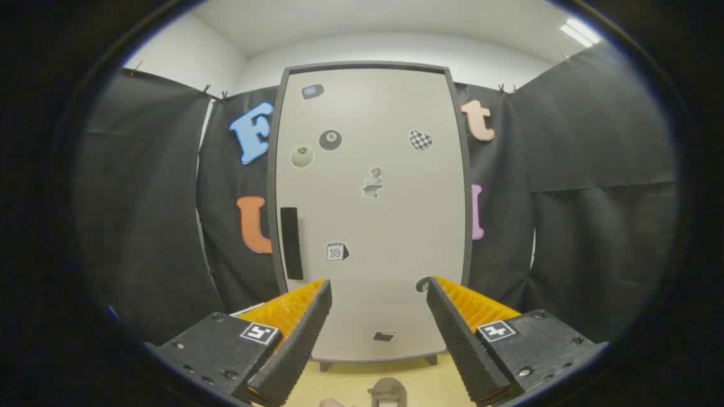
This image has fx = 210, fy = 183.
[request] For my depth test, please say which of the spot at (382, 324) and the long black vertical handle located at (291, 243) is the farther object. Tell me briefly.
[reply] The spot at (382, 324) is the farther one.
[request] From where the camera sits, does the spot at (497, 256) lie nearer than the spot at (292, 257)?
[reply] Nope
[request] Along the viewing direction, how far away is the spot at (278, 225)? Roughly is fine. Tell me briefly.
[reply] Somewhere near 0.38 meters.
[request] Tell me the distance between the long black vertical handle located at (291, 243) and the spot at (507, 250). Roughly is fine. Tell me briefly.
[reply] I'd say 1.08 meters.
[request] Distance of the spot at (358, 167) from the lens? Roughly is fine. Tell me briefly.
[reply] Estimated at 0.39 meters.
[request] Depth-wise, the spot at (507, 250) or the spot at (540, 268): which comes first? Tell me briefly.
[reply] The nearer one is the spot at (540, 268).
